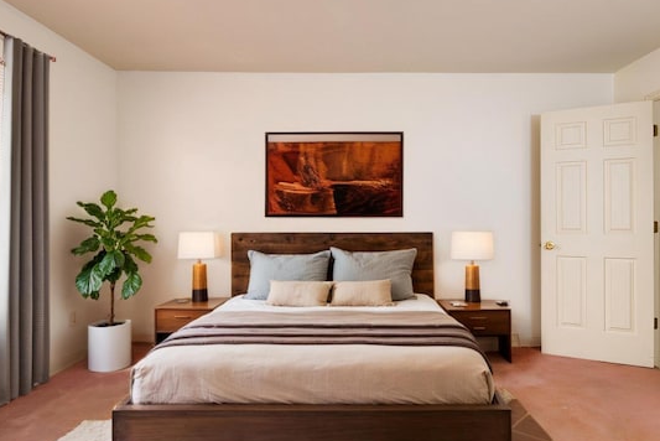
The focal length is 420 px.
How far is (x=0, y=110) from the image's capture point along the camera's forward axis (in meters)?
2.75

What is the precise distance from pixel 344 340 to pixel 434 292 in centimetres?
197

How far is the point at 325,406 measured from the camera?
1.79 m

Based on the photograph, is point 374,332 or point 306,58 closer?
point 374,332

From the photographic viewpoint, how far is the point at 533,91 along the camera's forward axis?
3.94m

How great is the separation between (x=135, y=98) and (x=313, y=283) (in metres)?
2.50

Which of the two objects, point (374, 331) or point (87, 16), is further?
point (87, 16)

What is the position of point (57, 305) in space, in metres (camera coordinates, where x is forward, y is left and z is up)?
(3.28, 2.14, -0.67)

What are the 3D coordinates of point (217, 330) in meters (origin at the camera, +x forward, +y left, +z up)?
(2.26, 0.61, -0.60)

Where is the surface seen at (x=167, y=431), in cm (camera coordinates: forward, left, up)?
(176, 69, -90)

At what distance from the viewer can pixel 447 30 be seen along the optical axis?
304 cm

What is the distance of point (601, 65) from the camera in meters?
3.73

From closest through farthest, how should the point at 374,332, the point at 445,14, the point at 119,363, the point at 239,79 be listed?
the point at 374,332
the point at 445,14
the point at 119,363
the point at 239,79

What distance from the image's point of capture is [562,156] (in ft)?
12.0

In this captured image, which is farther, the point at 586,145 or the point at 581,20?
the point at 586,145

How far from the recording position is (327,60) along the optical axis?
11.9 feet

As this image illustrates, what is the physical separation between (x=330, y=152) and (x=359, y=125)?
0.38 meters

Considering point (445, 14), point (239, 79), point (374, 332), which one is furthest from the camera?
point (239, 79)

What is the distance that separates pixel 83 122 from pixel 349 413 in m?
3.28

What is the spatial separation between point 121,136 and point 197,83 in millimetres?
886

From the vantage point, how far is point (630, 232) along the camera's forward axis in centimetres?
343

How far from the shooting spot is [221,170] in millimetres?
3968

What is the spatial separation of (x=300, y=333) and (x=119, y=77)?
3.23 m
